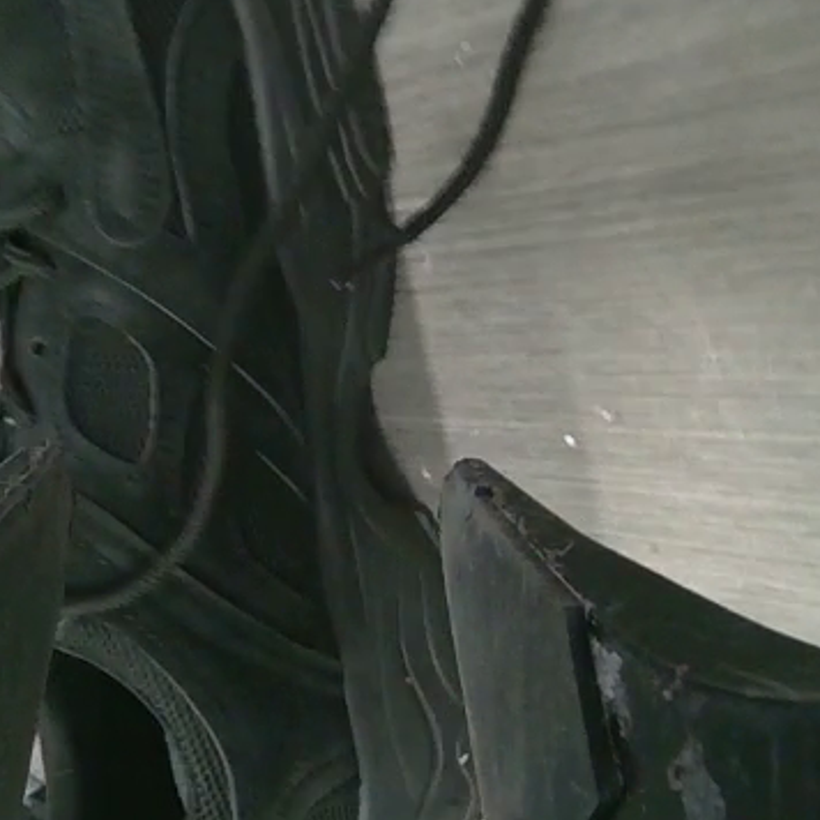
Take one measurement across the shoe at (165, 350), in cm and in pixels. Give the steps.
Physical size ≈ 9.1 cm
Edges: (0, 372), (389, 321)
Size in the image = sqrt((389 - 0)^2 + (372 - 321)^2) = 392 px
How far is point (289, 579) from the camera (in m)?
0.21
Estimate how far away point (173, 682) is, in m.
0.20
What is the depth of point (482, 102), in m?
0.21
